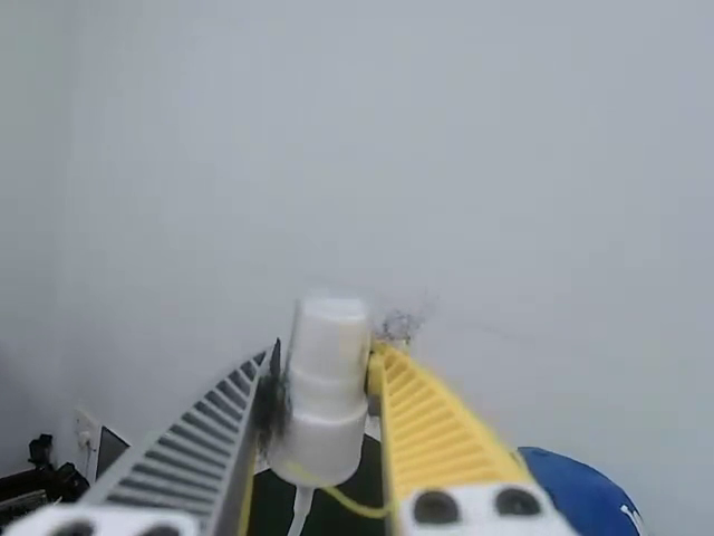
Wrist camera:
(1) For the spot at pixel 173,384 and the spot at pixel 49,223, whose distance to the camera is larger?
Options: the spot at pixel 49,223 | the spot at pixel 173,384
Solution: the spot at pixel 49,223
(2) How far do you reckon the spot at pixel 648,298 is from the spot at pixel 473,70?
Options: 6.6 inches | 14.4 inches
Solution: 14.4 inches
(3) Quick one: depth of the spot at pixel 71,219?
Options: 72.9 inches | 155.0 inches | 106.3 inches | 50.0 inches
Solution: 50.0 inches
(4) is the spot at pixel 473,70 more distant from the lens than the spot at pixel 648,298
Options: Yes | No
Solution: Yes
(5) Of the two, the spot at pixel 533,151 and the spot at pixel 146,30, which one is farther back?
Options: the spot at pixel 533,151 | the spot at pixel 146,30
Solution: the spot at pixel 146,30
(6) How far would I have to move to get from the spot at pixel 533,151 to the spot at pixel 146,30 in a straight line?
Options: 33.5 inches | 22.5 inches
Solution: 33.5 inches
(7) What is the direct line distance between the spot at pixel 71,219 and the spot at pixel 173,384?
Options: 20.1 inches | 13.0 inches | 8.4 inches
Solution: 20.1 inches
